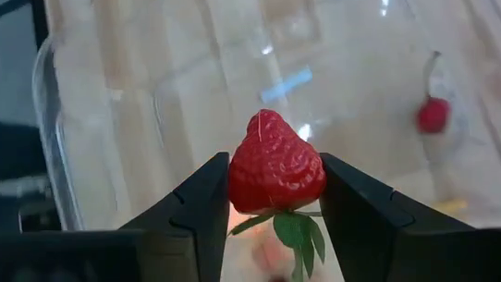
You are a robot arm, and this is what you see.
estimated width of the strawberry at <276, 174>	1.1 in.
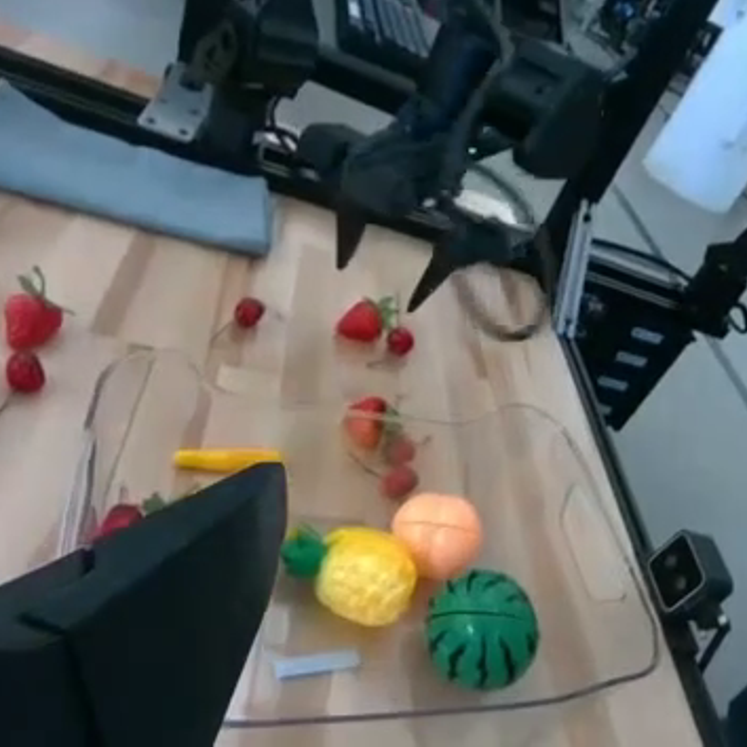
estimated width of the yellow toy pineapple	2.5 in.
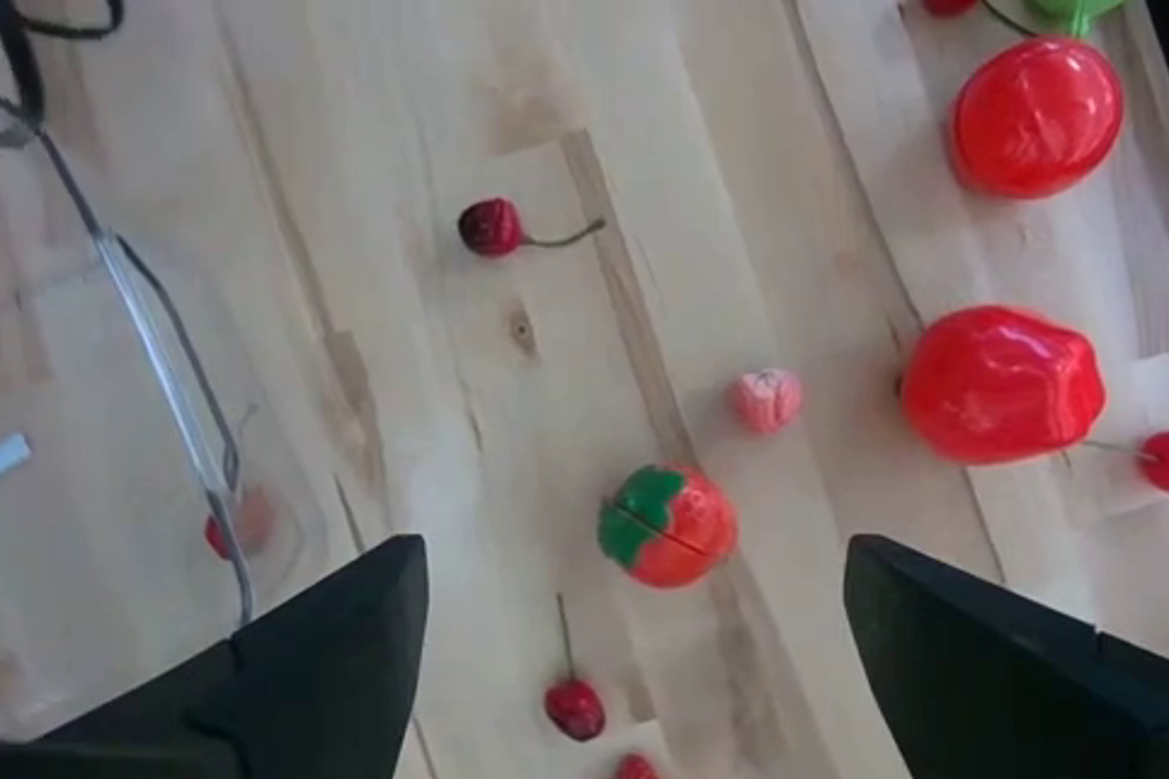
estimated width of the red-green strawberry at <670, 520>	1.6 in.
